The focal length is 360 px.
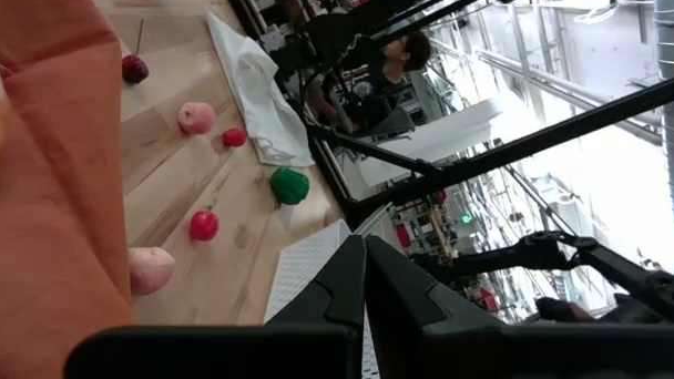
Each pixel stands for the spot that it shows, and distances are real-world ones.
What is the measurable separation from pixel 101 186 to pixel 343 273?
0.578ft

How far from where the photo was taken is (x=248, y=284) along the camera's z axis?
0.360m

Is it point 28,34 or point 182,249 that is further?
point 182,249

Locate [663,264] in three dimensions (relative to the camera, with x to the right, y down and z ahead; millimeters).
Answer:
(2651, 608, 2875)

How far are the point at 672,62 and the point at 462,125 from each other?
1.738 m

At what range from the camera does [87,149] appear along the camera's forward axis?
19.8 centimetres

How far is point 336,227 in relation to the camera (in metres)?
0.413

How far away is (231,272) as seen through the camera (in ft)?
1.114

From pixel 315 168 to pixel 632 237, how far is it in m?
3.603

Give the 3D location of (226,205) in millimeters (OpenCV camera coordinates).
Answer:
(-114, 17, 372)

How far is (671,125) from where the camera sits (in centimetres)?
210.9

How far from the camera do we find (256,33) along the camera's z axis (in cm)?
65.7

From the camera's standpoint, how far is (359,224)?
81.7cm

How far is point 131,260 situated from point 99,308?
53 millimetres

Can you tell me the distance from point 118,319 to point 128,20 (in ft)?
0.907

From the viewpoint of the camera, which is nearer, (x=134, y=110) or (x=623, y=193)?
(x=134, y=110)

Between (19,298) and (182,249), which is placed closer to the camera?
(19,298)

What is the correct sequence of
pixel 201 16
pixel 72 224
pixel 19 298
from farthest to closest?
pixel 201 16 → pixel 72 224 → pixel 19 298

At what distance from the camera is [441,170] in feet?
2.537

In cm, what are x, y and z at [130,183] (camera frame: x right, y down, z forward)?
(-14.8, -0.4, 25.6)

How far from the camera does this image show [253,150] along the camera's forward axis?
487 millimetres

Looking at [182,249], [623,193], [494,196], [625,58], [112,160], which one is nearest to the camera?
[112,160]

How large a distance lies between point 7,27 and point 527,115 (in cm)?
434.8
